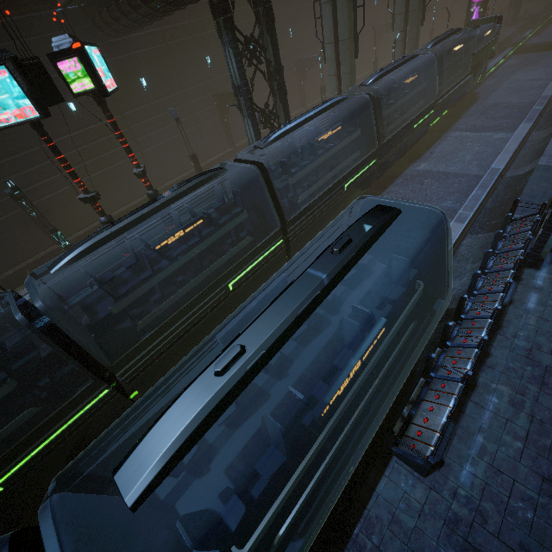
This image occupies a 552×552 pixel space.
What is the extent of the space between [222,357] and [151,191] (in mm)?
11788

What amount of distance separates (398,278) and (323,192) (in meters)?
8.20

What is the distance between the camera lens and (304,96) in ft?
108

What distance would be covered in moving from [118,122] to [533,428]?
27.9 m

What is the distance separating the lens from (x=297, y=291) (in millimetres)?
4430

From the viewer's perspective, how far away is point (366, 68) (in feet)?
135

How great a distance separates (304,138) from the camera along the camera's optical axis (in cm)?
2583

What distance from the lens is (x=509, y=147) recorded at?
56.0 feet

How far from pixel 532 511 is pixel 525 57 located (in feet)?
155

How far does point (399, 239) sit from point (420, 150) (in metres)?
18.4

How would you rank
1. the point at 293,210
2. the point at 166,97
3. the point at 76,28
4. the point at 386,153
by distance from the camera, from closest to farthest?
the point at 293,210, the point at 386,153, the point at 76,28, the point at 166,97

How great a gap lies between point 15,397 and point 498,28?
4102cm

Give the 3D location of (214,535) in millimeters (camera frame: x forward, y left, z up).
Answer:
(3580, 800, -3362)

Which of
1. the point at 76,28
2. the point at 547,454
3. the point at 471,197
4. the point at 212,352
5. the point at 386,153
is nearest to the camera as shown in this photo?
the point at 547,454

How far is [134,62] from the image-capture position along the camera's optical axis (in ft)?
67.5

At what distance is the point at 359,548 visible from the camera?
5867 mm

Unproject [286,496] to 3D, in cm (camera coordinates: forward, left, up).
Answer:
(396, -15, -316)

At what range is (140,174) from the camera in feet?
39.8

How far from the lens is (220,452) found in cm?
489

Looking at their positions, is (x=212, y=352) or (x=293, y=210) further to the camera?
(x=293, y=210)

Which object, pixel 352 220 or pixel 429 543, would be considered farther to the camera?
pixel 352 220

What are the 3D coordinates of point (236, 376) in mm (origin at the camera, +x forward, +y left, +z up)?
(3615, 514, -1316)

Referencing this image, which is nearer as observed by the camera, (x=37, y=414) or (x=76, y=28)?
(x=37, y=414)
